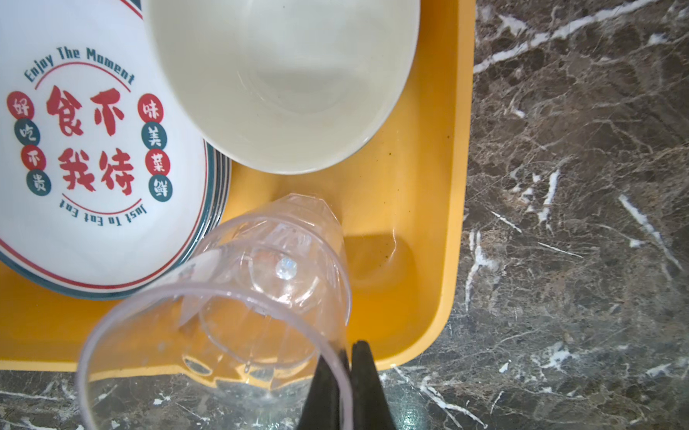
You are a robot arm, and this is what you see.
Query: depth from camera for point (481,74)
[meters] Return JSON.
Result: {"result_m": 0.184}
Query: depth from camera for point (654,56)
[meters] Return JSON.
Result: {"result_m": 0.175}
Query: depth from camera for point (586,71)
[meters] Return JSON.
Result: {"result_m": 0.180}
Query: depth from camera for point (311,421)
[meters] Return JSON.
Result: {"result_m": 0.062}
